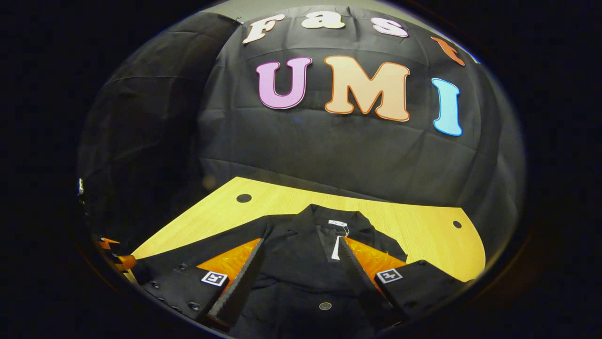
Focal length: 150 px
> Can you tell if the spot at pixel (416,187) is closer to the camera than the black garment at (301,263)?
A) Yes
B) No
B) No
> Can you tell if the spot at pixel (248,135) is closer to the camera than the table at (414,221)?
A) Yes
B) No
B) No
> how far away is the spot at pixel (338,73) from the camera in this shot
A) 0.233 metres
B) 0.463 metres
B) 0.463 metres
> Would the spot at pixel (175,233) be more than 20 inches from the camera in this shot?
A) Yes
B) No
B) No
